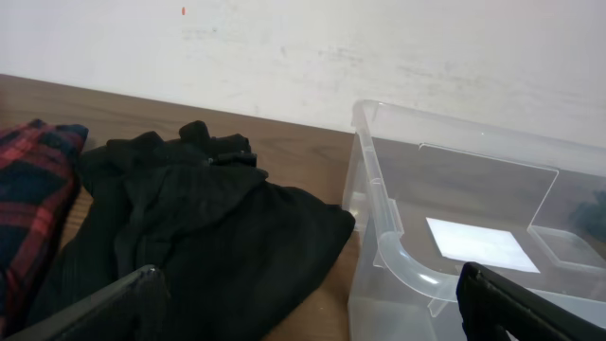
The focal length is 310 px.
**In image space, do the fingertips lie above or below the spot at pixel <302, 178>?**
Below

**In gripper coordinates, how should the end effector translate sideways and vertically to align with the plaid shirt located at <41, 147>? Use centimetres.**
27.8 centimetres left / 4.6 centimetres down

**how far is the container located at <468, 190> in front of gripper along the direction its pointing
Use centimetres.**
About 30.0 centimetres

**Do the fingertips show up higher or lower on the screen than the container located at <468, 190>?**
Lower

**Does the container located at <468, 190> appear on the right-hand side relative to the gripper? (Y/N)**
Y

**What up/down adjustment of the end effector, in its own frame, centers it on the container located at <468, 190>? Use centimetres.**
13.9 centimetres down

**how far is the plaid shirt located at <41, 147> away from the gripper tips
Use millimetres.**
About 362 millimetres

